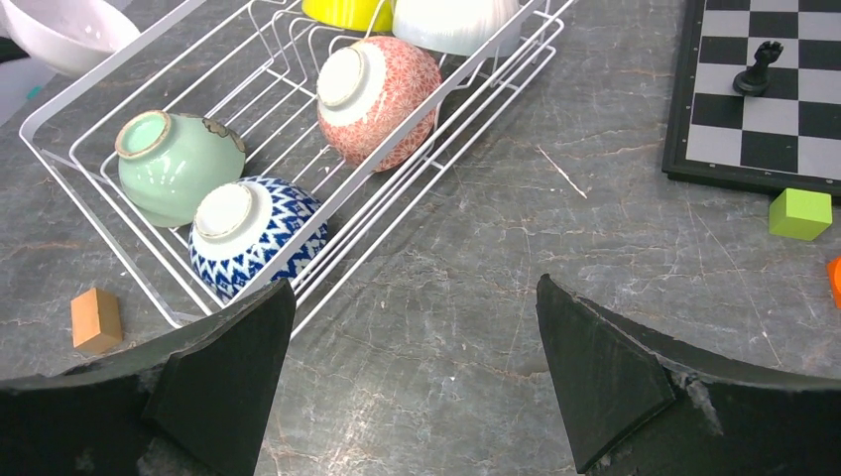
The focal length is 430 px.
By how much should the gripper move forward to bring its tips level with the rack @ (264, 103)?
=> Estimated 350 millimetres.
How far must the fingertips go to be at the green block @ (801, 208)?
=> 295 millimetres.
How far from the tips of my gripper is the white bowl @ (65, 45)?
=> The gap is 437 millimetres.
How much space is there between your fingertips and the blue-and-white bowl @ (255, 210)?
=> I estimate 208 millimetres.
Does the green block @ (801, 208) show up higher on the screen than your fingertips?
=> Yes.
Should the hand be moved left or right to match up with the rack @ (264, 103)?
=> I'd say left.
